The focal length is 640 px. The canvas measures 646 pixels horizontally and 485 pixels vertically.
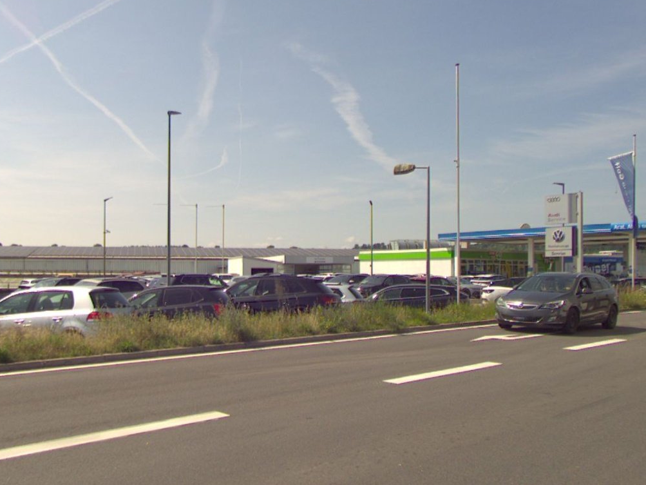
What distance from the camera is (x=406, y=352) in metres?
11.7

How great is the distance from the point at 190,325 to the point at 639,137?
28.4 metres

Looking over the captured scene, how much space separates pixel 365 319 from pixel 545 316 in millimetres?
4616

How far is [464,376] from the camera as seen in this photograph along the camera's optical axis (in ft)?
31.0

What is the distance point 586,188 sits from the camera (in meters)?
29.0

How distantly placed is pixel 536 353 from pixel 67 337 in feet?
27.3

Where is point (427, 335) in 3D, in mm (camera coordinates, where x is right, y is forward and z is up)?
(2220, 14758, -1980)

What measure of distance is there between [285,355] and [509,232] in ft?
183

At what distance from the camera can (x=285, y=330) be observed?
1297 cm

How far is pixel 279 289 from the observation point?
13.7 metres

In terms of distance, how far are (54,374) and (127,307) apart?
13.7ft

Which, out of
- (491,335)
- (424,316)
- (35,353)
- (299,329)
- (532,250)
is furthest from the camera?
(532,250)

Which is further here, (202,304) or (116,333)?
(202,304)

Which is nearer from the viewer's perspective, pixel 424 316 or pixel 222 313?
pixel 222 313

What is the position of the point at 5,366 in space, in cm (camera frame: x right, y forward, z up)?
(-428, 802, -161)

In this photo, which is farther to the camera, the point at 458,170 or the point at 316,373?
the point at 458,170

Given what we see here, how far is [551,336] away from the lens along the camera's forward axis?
1552cm

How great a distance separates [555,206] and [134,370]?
24.6m

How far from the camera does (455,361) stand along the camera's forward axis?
10869 mm

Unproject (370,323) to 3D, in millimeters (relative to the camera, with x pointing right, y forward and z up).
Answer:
(1010, 15040, -1786)

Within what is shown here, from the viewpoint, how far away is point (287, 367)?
9.33m

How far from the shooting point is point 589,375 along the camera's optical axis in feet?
33.2

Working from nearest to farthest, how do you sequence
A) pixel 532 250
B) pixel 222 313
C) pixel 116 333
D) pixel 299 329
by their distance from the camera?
pixel 116 333
pixel 222 313
pixel 299 329
pixel 532 250
